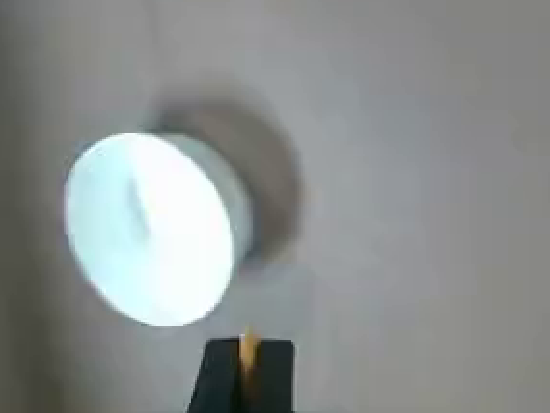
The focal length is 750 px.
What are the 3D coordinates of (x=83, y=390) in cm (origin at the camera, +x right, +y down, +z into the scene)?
(-14.3, 13.6, 58.3)

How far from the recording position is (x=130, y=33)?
1.514 ft

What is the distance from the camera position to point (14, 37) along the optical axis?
51.1 centimetres

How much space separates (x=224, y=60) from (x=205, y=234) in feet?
0.33

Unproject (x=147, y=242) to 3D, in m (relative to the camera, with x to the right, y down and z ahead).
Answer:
(-0.077, 0.021, 0.461)

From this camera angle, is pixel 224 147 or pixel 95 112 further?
pixel 95 112

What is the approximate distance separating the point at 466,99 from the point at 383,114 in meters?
0.05

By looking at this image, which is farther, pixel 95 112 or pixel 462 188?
pixel 95 112

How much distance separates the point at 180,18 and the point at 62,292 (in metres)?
0.23

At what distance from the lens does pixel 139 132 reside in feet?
1.58

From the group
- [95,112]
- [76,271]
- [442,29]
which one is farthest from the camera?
[76,271]

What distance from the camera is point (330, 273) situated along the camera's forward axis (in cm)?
44.5

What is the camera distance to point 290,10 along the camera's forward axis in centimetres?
40.4

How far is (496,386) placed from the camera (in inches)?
16.40

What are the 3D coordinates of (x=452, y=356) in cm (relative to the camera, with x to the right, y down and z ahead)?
(9.8, 8.2, 42.4)

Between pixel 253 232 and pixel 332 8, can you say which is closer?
pixel 332 8

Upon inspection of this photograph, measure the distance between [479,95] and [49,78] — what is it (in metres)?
0.29

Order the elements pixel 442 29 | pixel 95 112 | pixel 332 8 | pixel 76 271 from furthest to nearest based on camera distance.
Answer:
pixel 76 271 > pixel 95 112 > pixel 332 8 > pixel 442 29

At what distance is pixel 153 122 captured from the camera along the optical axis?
0.47 m

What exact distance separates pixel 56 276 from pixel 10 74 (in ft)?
0.50

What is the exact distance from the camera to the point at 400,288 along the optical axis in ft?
1.40

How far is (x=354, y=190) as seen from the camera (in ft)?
1.38

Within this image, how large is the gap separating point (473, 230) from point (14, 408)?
42.1 cm
